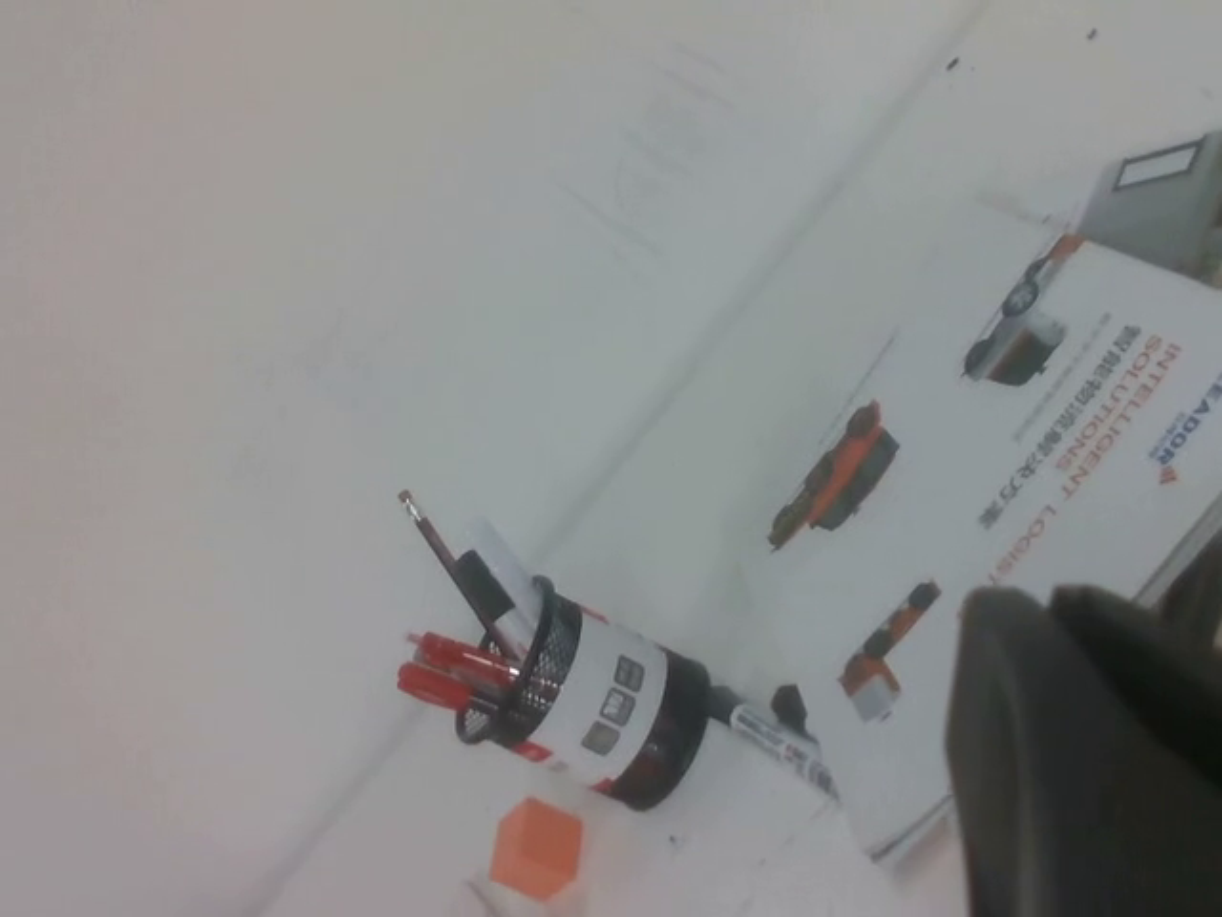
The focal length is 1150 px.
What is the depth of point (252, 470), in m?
0.906
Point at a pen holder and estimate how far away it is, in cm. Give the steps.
Pixel: (608, 707)
Endpoints: (520, 669), (689, 762)
Apparent span = √((689 - 520)² + (762 - 669)²) = 193 px
Actual span ≈ 9.6 cm
Depth = focal length × actual span / apparent span = 1150 × 9.6 / 193 = 57.2 cm
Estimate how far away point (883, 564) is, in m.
0.479
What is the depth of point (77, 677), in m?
0.987
